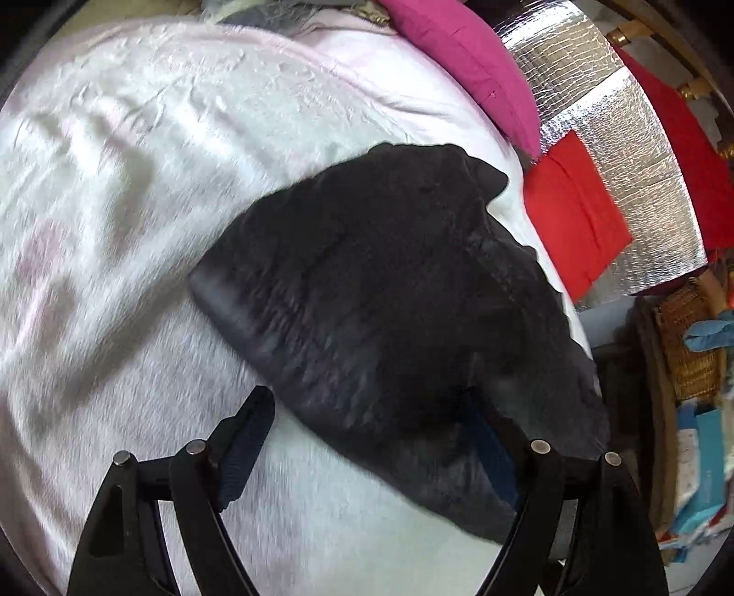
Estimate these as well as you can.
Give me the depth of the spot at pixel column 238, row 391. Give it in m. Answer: 0.099
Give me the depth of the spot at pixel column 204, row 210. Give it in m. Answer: 0.107
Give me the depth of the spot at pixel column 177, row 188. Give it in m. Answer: 0.102
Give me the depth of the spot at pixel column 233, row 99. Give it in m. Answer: 0.144
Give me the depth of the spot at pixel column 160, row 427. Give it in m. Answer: 0.074
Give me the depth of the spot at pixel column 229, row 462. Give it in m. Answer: 0.067
